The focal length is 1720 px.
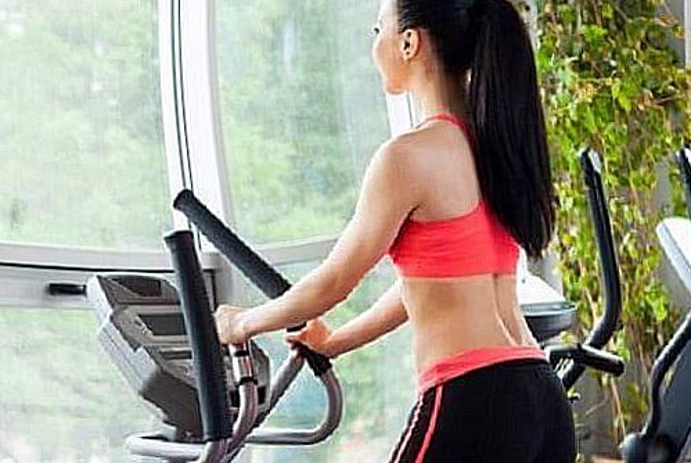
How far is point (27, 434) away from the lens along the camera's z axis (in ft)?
12.9

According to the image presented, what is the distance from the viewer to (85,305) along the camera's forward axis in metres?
4.01

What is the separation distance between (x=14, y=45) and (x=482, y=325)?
5.54 ft

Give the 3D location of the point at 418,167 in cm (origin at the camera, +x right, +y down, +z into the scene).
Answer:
(11, -10, 268)

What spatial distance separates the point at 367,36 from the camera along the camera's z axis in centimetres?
480

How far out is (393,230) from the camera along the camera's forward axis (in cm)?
267

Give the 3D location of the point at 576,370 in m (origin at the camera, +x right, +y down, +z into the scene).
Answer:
(0.48, 0.29, 3.57)

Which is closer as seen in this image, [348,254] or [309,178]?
[348,254]

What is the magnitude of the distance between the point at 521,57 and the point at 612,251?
87 centimetres

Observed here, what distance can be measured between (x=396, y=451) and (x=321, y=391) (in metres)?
1.84

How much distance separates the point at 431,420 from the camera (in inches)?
105

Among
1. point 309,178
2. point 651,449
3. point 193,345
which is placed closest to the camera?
point 193,345

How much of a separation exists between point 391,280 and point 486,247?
6.90 ft

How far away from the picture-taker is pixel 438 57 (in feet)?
9.29

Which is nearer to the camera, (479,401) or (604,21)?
(479,401)

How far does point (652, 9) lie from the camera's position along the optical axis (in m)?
4.92

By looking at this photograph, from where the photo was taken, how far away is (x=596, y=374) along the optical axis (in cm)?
497

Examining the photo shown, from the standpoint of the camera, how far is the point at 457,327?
2.69 metres

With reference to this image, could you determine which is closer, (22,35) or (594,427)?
(22,35)

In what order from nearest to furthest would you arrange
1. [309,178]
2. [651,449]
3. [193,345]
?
1. [193,345]
2. [651,449]
3. [309,178]

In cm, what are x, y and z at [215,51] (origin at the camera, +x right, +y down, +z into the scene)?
(-33, -45, 430)

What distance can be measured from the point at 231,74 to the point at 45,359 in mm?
932

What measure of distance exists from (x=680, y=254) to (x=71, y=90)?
147cm
